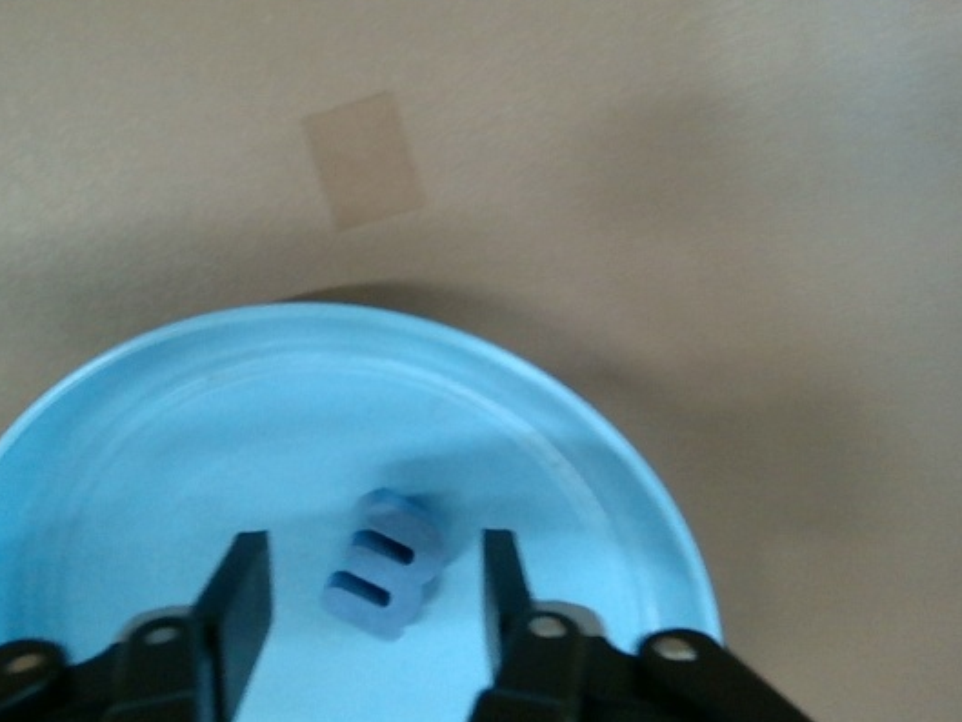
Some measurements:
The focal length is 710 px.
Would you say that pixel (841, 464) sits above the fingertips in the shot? yes
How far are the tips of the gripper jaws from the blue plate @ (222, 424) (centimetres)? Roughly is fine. 5 centimetres
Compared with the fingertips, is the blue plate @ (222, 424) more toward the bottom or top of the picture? top
